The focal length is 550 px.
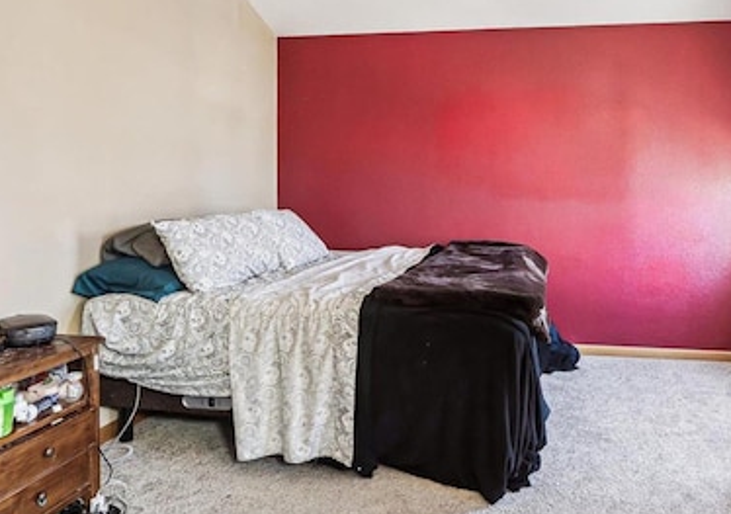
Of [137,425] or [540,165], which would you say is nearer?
[137,425]

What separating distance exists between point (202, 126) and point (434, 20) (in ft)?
5.70

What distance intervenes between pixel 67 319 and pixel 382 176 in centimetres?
224

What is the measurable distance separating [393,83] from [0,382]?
3053mm

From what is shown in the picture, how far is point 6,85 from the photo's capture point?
2.33 m

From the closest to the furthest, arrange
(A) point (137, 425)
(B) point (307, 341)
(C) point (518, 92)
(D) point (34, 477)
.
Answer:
(D) point (34, 477), (B) point (307, 341), (A) point (137, 425), (C) point (518, 92)

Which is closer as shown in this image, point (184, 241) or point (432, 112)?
point (184, 241)

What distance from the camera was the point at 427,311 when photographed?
221cm

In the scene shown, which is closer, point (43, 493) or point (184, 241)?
point (43, 493)

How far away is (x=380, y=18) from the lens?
3.87 metres

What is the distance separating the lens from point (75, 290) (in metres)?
2.71

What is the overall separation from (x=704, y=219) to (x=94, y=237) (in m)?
3.58

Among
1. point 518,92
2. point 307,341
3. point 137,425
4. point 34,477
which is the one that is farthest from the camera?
point 518,92

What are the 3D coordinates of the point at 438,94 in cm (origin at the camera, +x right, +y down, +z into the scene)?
(55, -120, 395)

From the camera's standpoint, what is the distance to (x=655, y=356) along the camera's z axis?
3.62 meters

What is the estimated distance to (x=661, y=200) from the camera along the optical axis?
352 cm

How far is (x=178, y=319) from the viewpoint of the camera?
254 cm

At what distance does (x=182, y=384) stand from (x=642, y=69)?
3.32m

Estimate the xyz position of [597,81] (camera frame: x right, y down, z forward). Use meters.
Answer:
(1.61, -1.22, 3.56)

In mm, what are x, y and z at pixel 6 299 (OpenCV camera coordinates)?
(-1362, 149, 2421)

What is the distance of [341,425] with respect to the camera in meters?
2.36

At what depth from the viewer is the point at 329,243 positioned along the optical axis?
14.5 ft

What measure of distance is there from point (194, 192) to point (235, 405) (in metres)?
1.49
